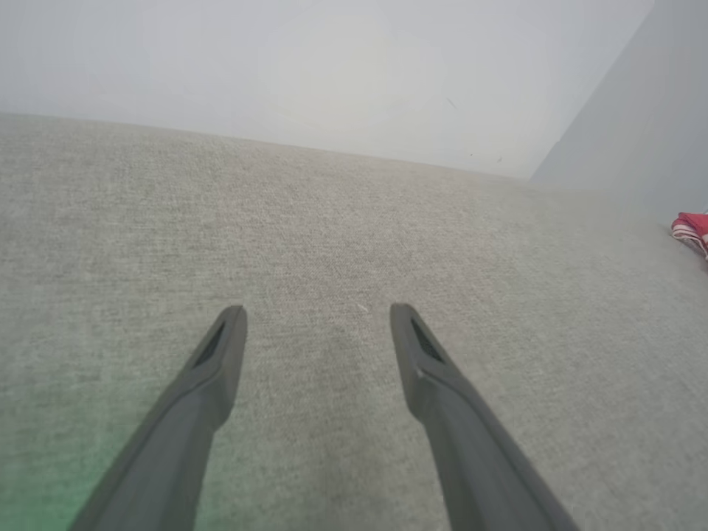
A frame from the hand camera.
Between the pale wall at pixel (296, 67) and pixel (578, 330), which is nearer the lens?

pixel (578, 330)

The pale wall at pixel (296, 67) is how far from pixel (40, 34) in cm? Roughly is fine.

23

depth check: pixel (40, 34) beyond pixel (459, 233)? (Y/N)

Y

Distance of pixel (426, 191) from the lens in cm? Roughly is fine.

22

